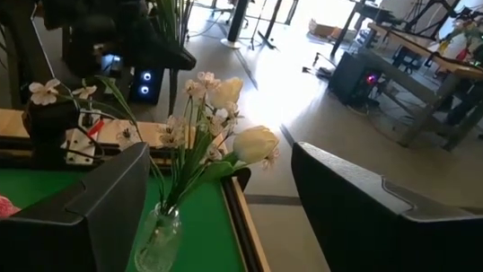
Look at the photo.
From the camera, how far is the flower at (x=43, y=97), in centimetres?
50.3
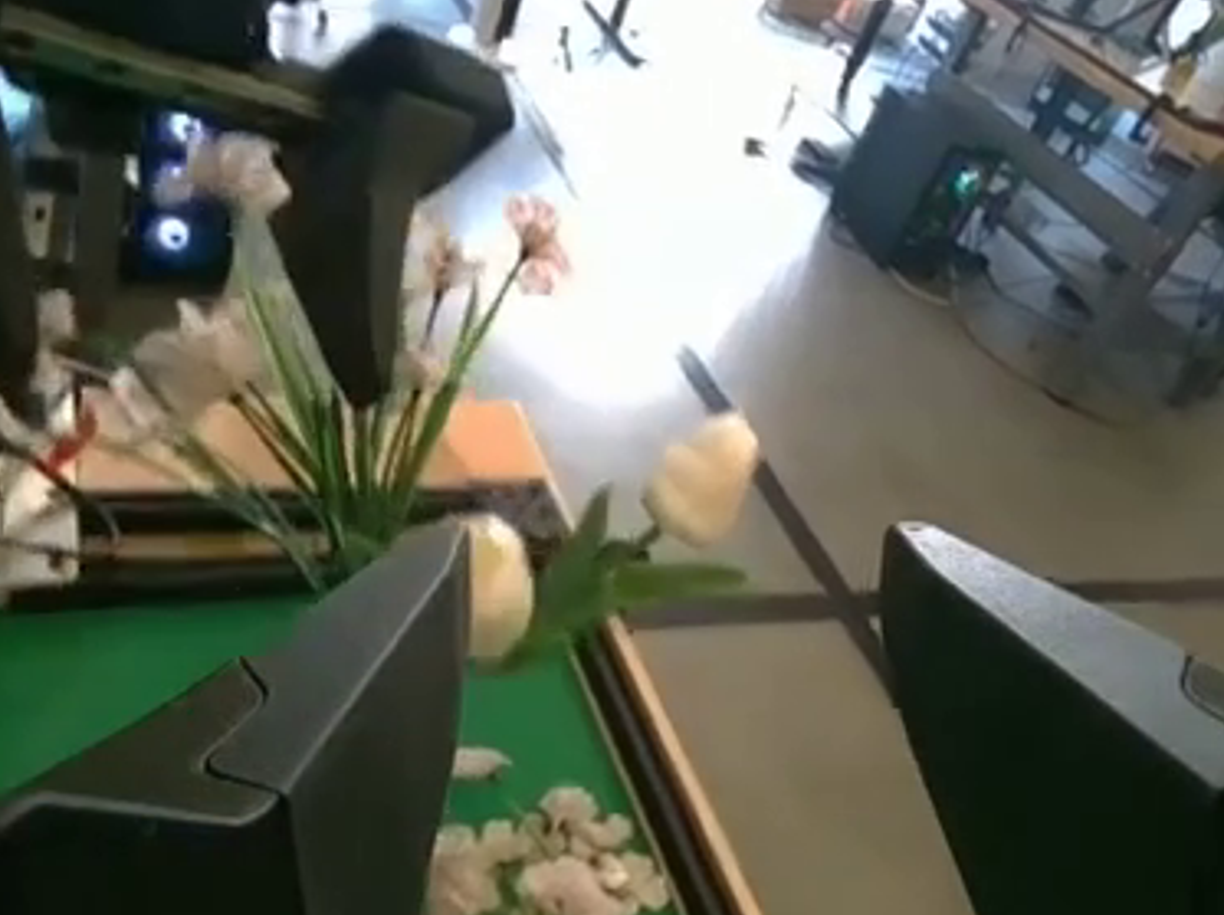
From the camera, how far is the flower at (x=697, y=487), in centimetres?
32.2
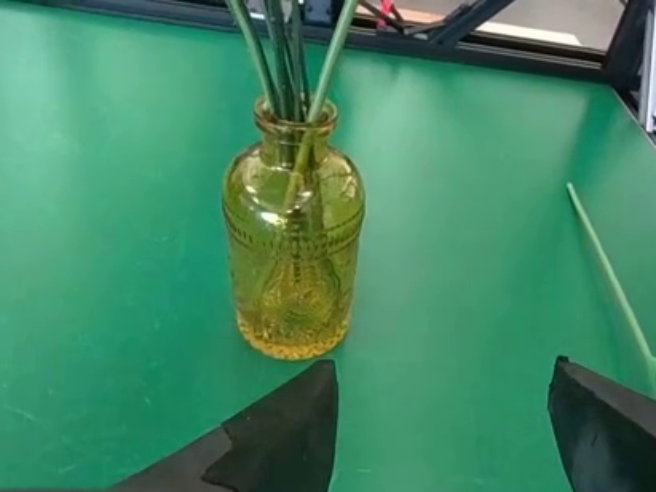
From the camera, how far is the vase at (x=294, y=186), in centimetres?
21.3
